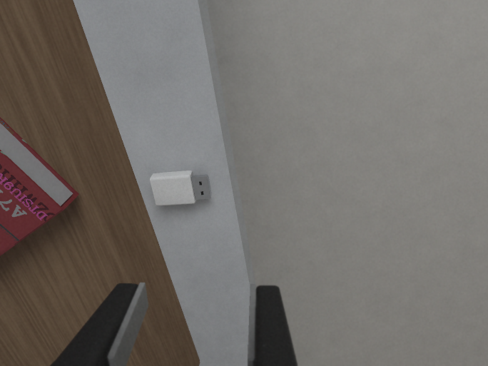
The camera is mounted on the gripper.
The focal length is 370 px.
- end effector tip to the plug at 180,187 distance: 10.2 centimetres
- axial distance tip to the spot at 178,217: 10.6 centimetres
- fingertip distance (the spot at 172,61): 11.9 centimetres
- distance from fingertips to the spot at 53,15: 15.1 centimetres
- the spot at 178,217 L/R of the fingertips: left
